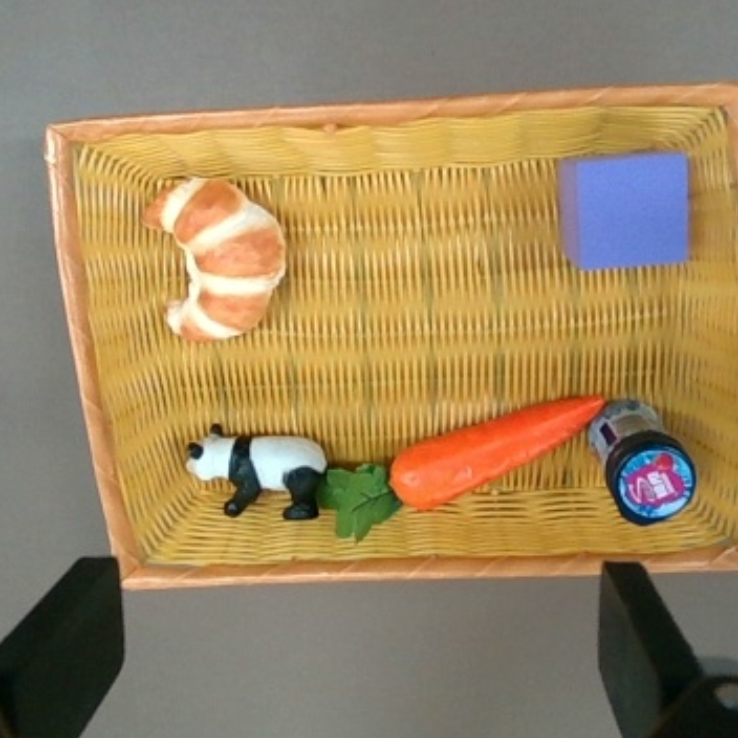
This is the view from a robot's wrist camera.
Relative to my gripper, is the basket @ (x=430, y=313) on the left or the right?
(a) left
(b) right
b
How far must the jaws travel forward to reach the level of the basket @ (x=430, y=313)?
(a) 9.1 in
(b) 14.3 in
b
